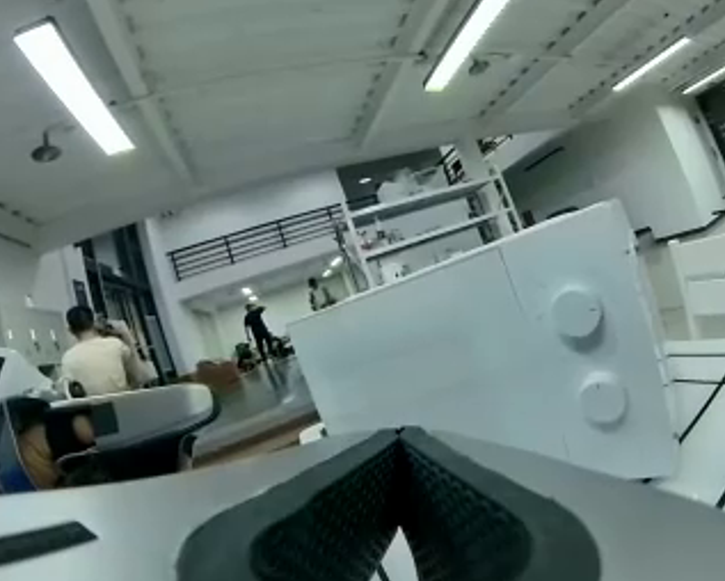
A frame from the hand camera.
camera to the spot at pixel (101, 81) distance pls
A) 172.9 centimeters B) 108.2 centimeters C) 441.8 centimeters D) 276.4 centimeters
A)
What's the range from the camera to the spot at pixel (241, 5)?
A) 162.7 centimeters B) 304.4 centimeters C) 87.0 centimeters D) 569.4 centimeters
A)
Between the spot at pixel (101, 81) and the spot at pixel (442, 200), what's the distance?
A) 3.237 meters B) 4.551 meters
A)
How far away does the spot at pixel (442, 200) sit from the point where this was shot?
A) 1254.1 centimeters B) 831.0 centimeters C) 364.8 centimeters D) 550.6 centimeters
C)
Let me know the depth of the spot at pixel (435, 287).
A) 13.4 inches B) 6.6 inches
A)
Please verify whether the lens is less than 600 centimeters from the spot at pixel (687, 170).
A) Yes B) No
A)
